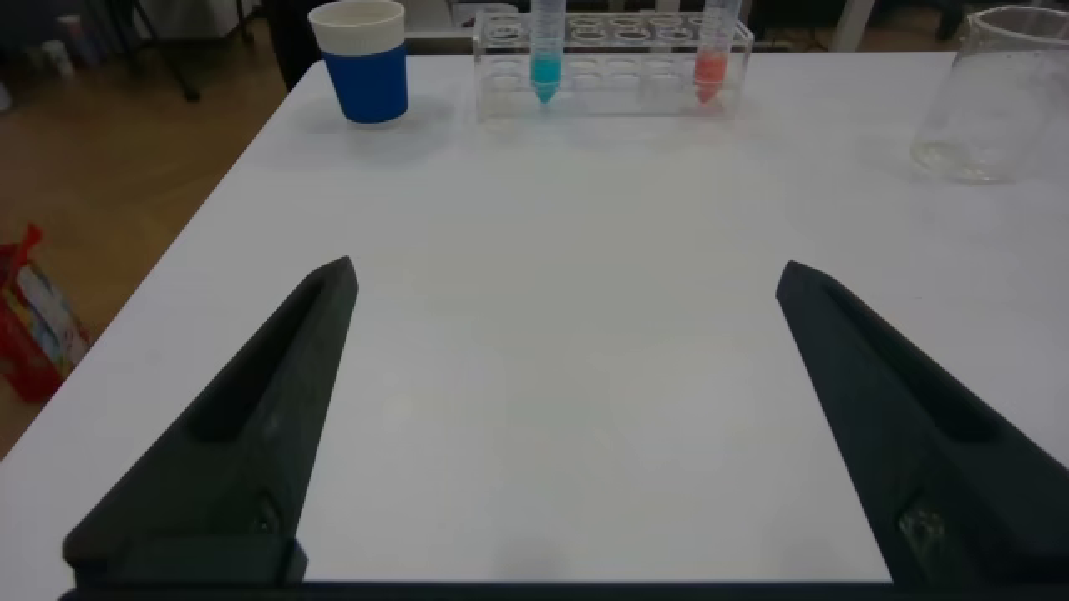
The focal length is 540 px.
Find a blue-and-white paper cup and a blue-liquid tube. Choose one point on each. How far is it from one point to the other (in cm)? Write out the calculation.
Blue-and-white paper cup: pixel (354, 65), depth ≈ 43.6 cm
Blue-liquid tube: pixel (543, 67), depth ≈ 47.2 cm
Offset in the image plane ≈ 15.5 cm
Depth offset = 47.2 - 43.6 = 3.6 cm
Distance = √(offset in the image plane² + depth offset²) = √(15.5² + 3.6²) = 15.9 cm
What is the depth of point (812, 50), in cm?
263.4
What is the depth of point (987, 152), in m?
0.395
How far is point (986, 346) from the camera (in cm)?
29.6
